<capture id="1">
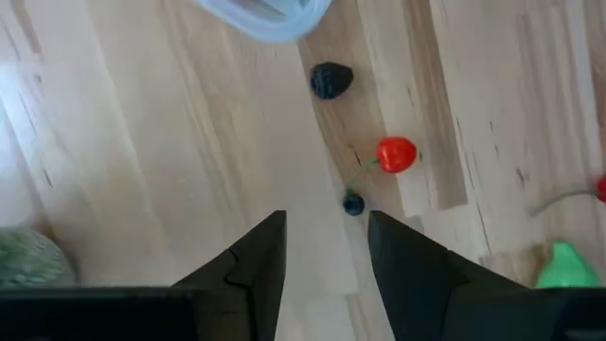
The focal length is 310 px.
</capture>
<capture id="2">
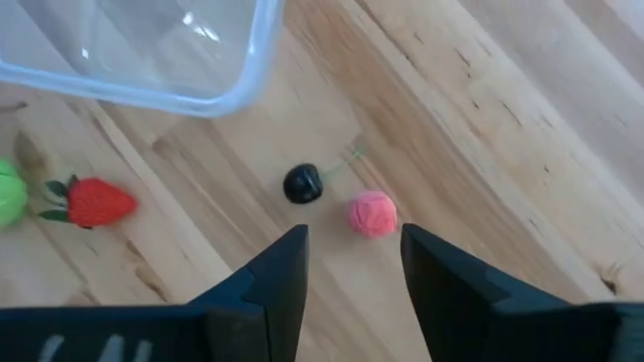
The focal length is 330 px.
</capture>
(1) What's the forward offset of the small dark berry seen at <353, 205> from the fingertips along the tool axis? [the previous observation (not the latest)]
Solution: 9.2 centimetres
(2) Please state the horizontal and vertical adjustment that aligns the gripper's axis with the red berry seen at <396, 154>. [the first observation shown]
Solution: 4.6 centimetres to the right, then 0.1 centimetres up
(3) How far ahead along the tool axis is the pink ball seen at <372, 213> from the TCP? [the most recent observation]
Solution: 8.0 centimetres
